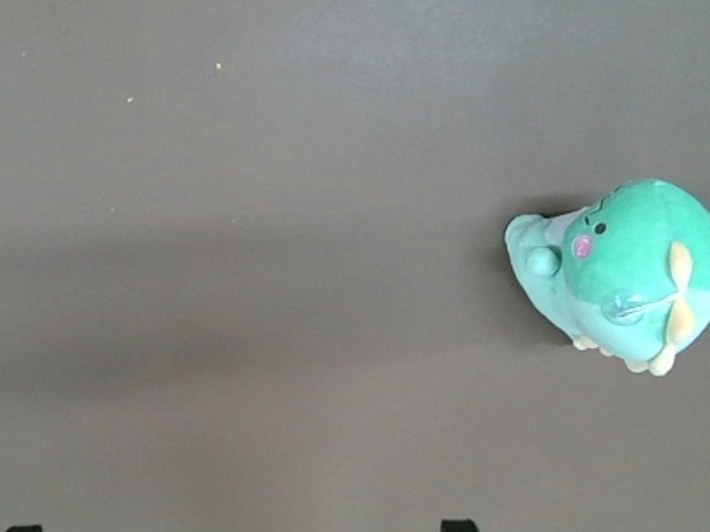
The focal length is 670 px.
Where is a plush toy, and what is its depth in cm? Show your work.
Position in the image: (627, 271)
Opposite edges: (602, 200), (655, 375)
Span in the image = √((655 − 602)² + (375 − 200)²) = 183 px
True span ≈ 12.6 cm
Distance = focal length × true span ÷ span in the image = 670 × 12.6 ÷ 183 = 46.1 cm
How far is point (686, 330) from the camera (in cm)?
43.3
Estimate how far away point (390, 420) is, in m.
0.649
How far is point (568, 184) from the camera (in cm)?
58.7
